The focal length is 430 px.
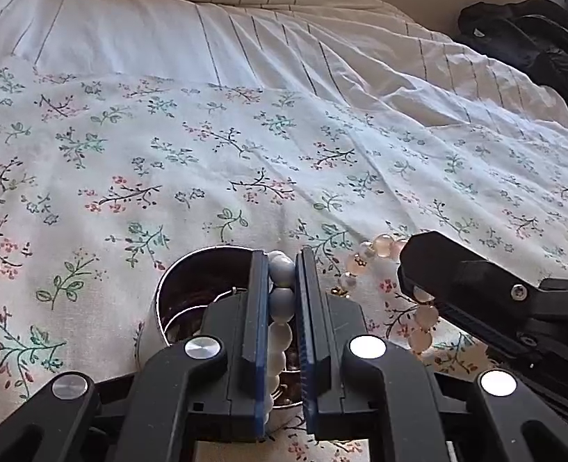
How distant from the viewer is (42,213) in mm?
259

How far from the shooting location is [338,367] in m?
0.083

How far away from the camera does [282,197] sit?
13.38 inches

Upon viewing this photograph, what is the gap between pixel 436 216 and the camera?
379mm

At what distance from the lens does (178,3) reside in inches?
26.27

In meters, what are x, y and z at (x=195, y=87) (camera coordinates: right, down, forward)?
(-0.106, -0.167, 0.478)

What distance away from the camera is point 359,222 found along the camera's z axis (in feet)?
1.106

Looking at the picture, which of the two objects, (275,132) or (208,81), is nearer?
(275,132)

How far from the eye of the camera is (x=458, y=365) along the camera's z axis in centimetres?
25.5

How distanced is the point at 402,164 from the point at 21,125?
383mm

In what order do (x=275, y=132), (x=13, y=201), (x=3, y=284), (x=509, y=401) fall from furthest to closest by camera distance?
1. (x=275, y=132)
2. (x=13, y=201)
3. (x=3, y=284)
4. (x=509, y=401)

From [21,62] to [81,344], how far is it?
1.235 ft

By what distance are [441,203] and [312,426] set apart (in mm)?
364

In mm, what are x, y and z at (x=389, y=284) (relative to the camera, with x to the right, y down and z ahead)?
(74, 39, 297)

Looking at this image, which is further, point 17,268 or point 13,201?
point 13,201

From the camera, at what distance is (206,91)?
0.479 meters

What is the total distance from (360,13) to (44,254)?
762mm

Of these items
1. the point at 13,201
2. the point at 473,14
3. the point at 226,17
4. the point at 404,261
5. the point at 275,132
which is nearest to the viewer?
the point at 404,261

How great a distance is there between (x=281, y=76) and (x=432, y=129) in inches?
9.16

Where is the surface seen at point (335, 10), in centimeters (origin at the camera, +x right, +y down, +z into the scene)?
(10.4, -42.8, 75.8)

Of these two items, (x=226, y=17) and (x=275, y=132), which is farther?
(x=226, y=17)

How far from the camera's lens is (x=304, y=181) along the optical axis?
0.371m

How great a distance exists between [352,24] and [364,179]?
48.1 centimetres
